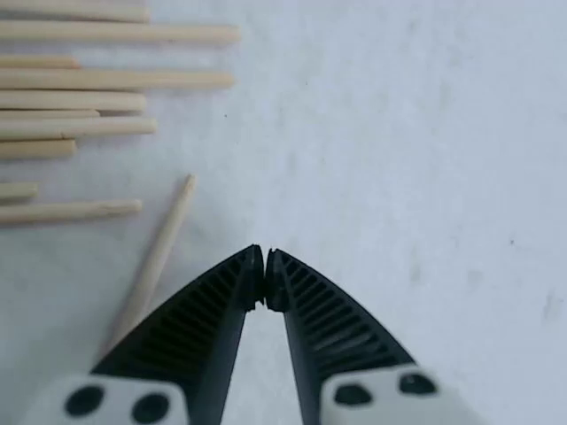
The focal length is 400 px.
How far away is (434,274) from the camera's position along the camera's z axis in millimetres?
197

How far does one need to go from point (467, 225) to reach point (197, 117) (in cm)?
14.3

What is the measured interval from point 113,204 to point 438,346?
16.1 cm

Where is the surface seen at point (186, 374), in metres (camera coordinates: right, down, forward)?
(-0.022, 0.034, 0.084)

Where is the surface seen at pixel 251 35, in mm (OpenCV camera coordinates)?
(-16, -72, 164)

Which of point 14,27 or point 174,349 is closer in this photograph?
point 174,349

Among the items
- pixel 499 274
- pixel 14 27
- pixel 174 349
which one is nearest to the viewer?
pixel 174 349

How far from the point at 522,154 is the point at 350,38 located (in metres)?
0.117

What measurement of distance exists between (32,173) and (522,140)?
233 mm

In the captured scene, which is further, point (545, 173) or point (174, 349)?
point (545, 173)

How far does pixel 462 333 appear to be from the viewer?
0.665 ft

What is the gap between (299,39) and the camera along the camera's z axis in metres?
0.171

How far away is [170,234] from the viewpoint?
0.149 meters

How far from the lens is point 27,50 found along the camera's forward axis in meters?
0.134

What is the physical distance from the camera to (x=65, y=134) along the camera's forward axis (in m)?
0.136

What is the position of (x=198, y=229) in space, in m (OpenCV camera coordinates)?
(-0.036, 0.007, 0.155)

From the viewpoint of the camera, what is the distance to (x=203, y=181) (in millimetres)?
156

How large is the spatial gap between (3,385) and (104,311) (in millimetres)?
38

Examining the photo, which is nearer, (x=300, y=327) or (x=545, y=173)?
(x=300, y=327)

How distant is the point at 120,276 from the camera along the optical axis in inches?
5.69

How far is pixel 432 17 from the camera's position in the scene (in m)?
0.199

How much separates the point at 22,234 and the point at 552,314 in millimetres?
260

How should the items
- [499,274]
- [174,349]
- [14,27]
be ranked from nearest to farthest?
[174,349] → [14,27] → [499,274]
